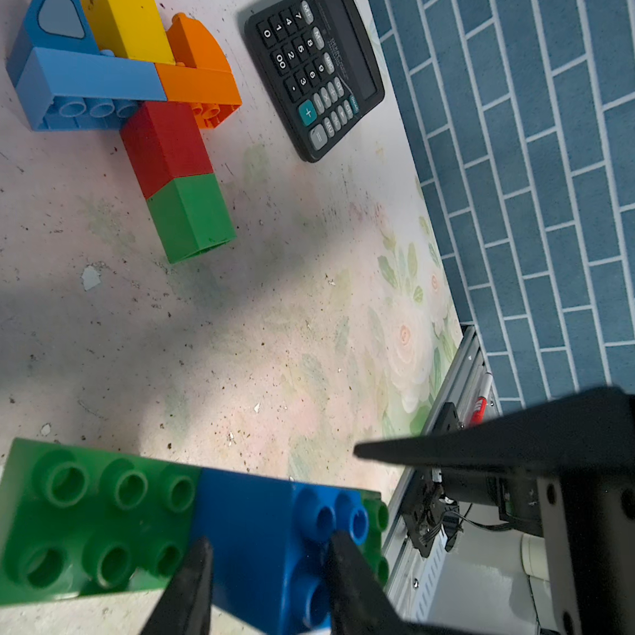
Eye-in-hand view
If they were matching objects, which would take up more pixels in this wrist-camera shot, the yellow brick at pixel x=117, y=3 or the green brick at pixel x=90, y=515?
the green brick

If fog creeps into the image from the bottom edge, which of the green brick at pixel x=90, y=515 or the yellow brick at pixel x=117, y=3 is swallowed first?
the green brick

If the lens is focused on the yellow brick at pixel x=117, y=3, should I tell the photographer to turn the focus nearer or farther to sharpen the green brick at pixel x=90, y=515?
nearer

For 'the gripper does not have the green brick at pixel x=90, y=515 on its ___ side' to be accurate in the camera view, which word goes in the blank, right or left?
right

